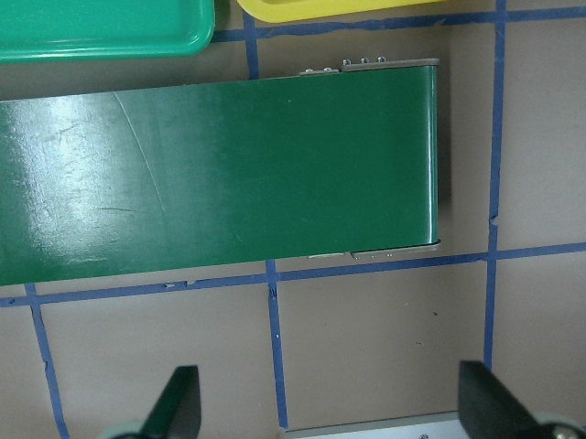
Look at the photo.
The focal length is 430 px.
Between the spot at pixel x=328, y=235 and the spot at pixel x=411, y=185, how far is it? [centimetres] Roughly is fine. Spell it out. Eight centimetres
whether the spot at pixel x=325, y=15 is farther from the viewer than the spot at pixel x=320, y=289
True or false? False
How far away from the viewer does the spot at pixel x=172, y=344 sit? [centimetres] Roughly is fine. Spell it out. Forty-six centimetres
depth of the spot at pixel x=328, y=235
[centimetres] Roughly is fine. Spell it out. Thirty-seven centimetres
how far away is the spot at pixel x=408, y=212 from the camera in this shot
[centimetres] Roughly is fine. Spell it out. Thirty-seven centimetres
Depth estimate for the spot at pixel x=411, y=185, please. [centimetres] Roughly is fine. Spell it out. Thirty-six centimetres
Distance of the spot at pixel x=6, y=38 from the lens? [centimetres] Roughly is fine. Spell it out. Thirty-eight centimetres
